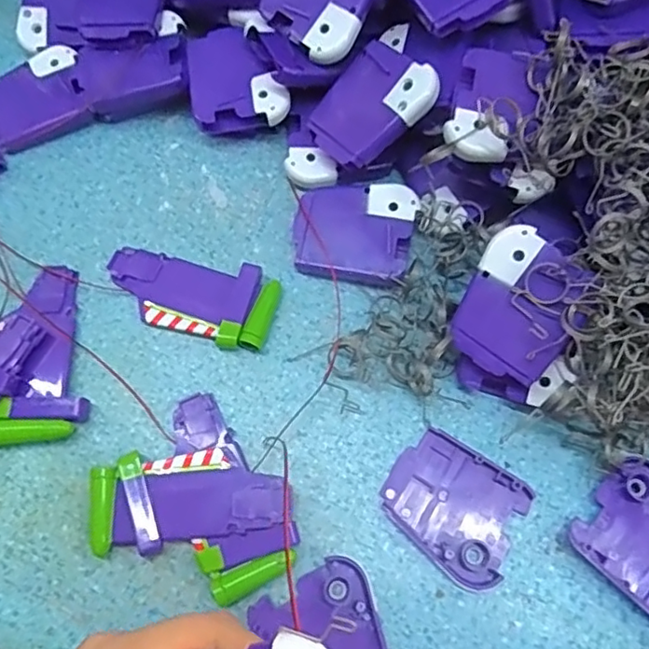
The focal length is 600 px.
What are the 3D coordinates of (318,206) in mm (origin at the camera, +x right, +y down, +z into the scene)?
(-3, -62, 313)

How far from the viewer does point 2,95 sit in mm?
345

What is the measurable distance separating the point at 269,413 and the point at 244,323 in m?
0.046

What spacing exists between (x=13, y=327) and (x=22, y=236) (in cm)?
5.8

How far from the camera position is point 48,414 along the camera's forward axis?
0.929ft

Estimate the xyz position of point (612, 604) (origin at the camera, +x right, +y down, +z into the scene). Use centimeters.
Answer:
(12.5, 12.2, 26.0)

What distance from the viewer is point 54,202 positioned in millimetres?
331

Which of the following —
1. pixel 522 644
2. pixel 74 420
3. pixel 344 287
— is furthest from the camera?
pixel 344 287

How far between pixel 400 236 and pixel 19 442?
8.29 inches

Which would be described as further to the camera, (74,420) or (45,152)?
(45,152)

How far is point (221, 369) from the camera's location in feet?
0.978

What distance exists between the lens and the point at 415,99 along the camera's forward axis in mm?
291

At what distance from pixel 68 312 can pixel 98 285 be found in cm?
2.1

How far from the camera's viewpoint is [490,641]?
25.7 cm

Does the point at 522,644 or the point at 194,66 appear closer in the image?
the point at 522,644

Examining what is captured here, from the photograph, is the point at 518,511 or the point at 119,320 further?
the point at 119,320

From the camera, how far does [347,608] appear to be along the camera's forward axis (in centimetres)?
25.8

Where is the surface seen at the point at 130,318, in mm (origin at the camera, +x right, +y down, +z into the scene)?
(-100, -3, 307)

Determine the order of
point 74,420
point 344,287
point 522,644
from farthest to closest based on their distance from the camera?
point 344,287 → point 74,420 → point 522,644

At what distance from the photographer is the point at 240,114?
32.3cm

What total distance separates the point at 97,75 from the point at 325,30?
0.134m

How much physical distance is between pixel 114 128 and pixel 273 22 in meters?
0.110

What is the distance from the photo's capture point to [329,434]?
0.944 feet
